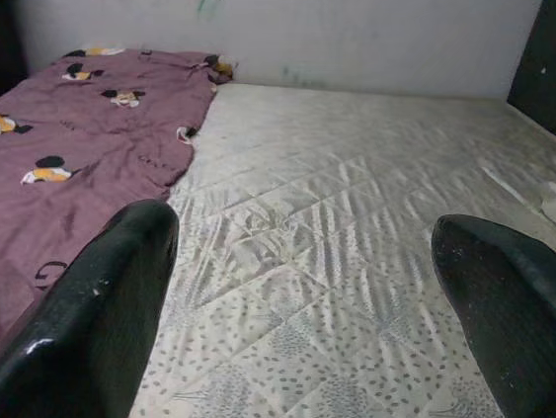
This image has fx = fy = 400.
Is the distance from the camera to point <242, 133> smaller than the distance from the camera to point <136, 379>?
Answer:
nope
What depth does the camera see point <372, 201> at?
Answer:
0.878 meters
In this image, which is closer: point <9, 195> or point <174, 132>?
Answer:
point <9, 195>
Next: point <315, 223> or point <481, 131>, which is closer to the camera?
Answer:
point <315, 223>
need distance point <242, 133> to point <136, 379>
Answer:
1.091 meters
